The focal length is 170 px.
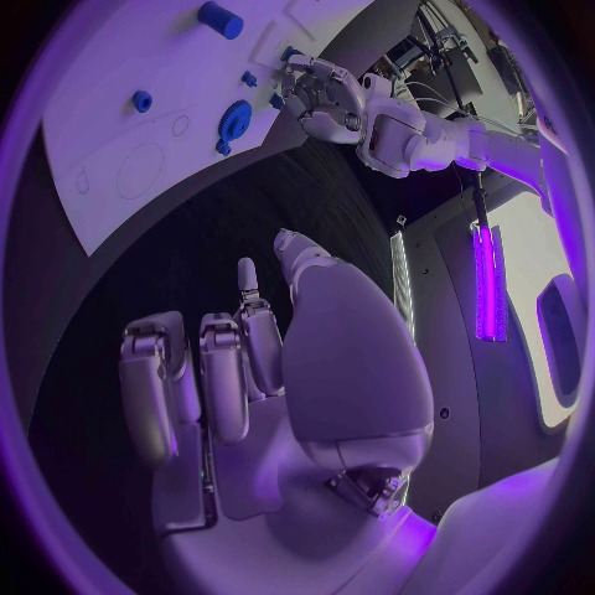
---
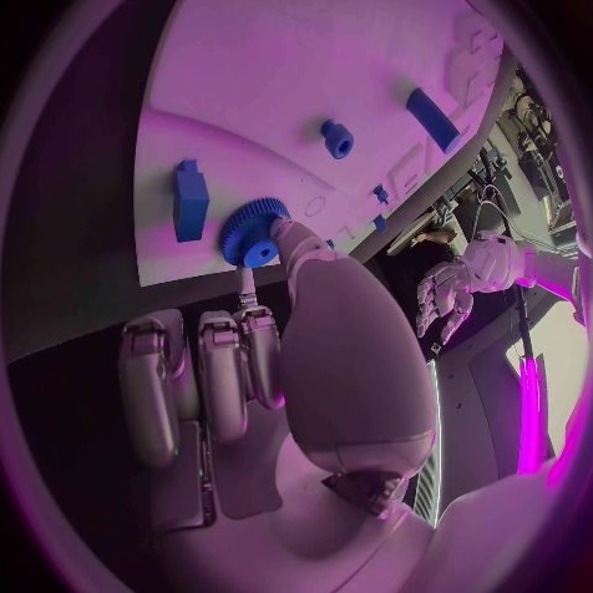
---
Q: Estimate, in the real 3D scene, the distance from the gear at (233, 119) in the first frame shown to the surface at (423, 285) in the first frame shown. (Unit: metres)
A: 2.01 m
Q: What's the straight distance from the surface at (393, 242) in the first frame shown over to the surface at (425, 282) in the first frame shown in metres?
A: 1.11 m
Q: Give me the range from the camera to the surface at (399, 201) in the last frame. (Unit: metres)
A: 0.26 m
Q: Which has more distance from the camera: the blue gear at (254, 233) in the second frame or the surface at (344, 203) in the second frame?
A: the surface at (344, 203) in the second frame
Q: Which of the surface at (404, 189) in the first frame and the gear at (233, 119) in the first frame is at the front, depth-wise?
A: the gear at (233, 119) in the first frame
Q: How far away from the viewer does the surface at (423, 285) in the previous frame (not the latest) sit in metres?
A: 1.50 m
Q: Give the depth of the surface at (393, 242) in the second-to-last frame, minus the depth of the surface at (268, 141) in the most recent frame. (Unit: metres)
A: 2.34 m
